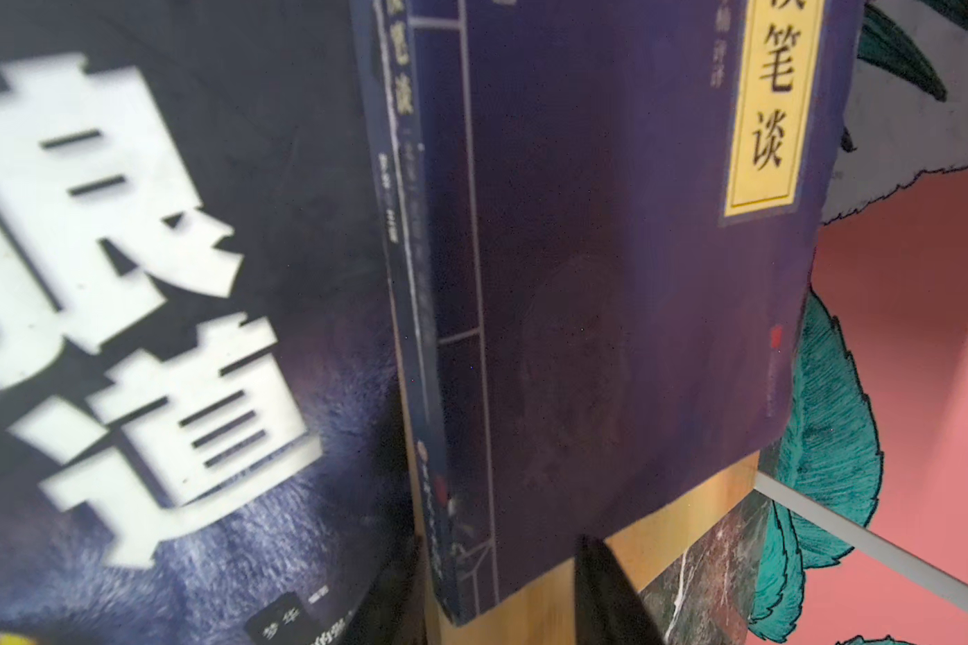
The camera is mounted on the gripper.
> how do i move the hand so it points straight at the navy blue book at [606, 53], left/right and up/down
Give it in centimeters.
Right 2.3 centimeters; up 8.7 centimeters
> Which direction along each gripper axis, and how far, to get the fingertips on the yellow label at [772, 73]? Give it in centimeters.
Right 7.2 centimeters; up 8.3 centimeters; forward 6.7 centimeters
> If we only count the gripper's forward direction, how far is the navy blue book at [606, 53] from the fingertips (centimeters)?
Roughly 4.0 centimeters
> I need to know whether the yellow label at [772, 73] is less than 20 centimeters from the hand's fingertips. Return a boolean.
True
